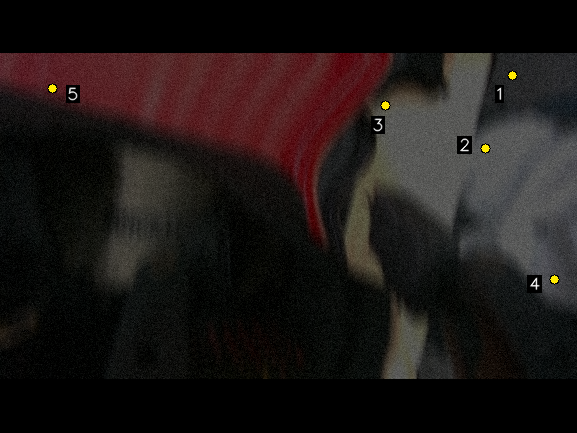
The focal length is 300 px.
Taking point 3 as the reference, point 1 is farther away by 56.3 centimeters.
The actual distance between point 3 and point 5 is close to 43.8 centimeters.
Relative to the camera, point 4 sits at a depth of 37.1 centimeters.
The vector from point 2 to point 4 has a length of 22.3 centimeters.
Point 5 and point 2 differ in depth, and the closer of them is point 5.
